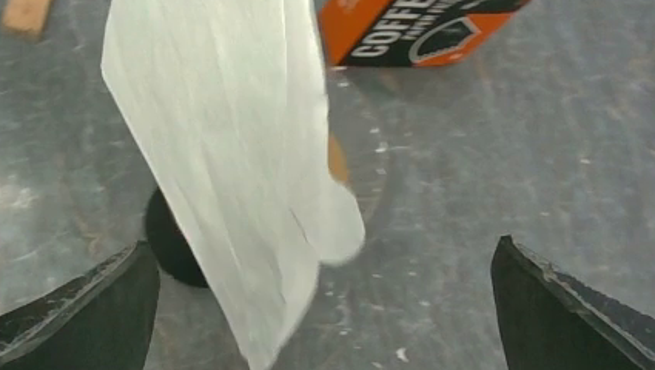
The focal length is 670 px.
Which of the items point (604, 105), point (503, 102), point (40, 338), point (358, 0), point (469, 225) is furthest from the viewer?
point (604, 105)

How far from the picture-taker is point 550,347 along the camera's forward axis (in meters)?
0.109

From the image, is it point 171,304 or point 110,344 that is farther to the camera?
point 171,304

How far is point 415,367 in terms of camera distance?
0.523m

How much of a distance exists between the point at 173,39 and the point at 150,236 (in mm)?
336

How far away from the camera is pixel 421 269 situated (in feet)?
1.796

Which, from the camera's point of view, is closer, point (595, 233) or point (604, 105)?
point (595, 233)

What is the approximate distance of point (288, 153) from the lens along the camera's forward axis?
0.414 ft

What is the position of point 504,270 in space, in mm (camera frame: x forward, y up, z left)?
(138, -18, -37)

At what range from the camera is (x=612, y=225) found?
2.098 feet

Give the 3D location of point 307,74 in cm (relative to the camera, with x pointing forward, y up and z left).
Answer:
(12.1, 2.0, 0.4)

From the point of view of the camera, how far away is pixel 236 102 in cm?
13.2

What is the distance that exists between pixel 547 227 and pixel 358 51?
240mm

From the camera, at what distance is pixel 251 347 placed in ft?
0.497

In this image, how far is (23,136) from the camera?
17.89 inches

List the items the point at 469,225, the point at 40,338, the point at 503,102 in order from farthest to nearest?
1. the point at 503,102
2. the point at 469,225
3. the point at 40,338

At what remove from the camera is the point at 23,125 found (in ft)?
1.497

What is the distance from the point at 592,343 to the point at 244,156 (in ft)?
0.240

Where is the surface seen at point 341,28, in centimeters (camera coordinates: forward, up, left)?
(52.9, 12.4, -1.1)

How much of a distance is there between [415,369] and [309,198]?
427 millimetres

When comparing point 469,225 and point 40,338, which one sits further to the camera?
point 469,225

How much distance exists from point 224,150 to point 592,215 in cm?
56.7

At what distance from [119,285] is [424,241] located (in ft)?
1.478
